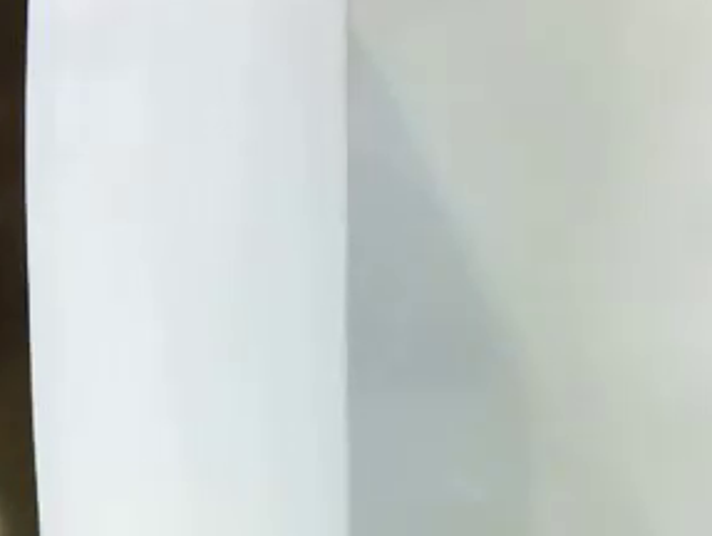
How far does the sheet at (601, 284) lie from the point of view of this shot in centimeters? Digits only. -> 16.4
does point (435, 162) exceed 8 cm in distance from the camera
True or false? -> true
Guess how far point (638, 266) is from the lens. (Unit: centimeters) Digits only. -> 15.9
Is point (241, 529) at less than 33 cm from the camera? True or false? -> true
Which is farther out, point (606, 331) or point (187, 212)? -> point (187, 212)
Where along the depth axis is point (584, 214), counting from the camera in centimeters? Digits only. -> 16.6
